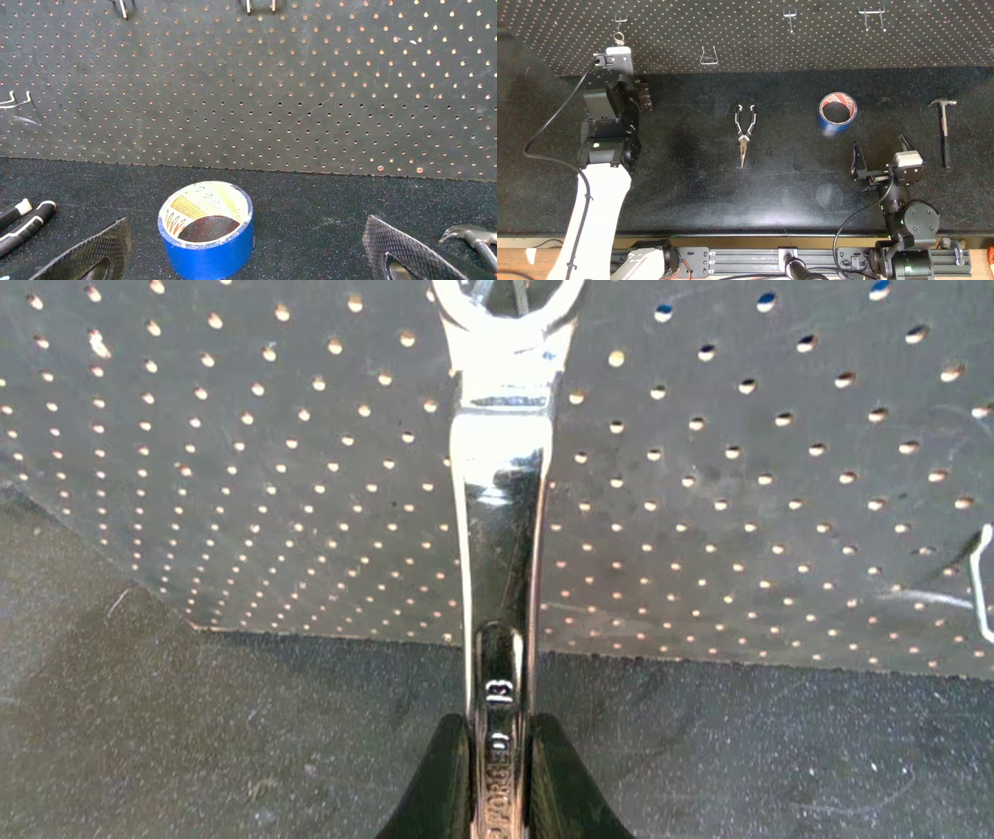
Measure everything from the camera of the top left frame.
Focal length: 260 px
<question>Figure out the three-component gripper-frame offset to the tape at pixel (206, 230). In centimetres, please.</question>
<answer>left by 4.8 / down by 15.0 / forward by 13.2</answer>
